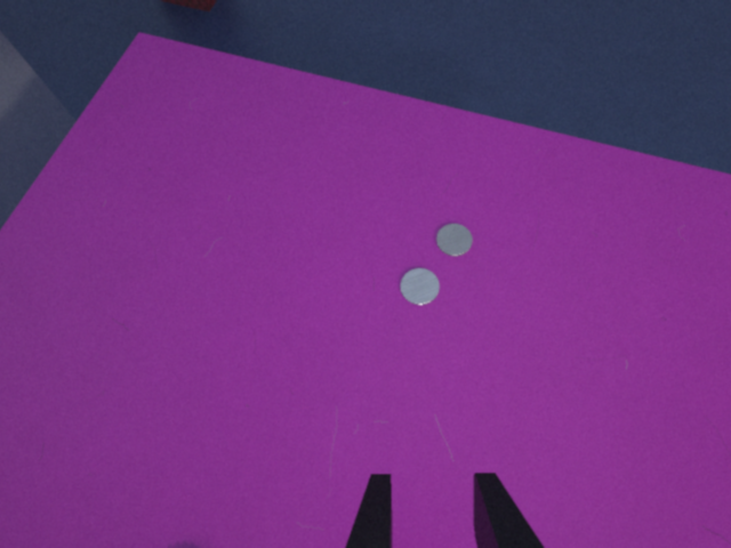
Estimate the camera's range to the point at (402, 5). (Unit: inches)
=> 59.0 inches.
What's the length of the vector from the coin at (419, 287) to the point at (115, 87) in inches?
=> 12.0 inches.
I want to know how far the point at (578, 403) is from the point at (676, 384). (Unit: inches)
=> 2.4 inches.
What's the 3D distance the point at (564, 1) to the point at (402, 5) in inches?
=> 17.3 inches.
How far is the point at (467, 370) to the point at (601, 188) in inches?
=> 6.5 inches.
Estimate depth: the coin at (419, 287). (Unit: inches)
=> 14.2 inches.
